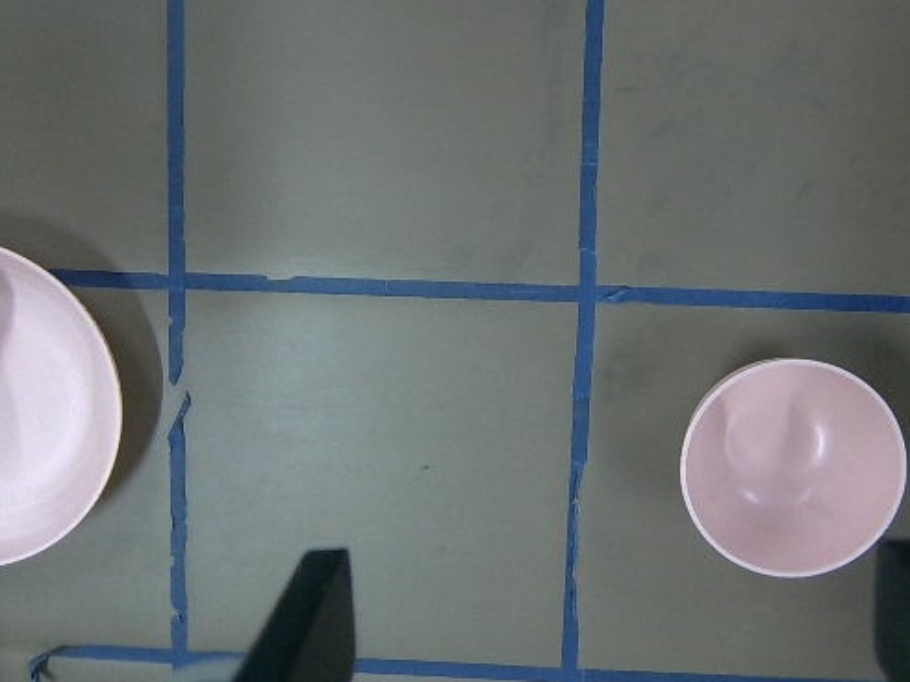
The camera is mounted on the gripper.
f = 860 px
Is the gripper going to be short of the small pink bowl at x=794, y=456 even after moving 20 cm in the direction it points?
yes
distance left right from fingers to the small pink bowl at x=794, y=456, in centimeters? Round it. Tell me briefly.
It's 13 cm right.
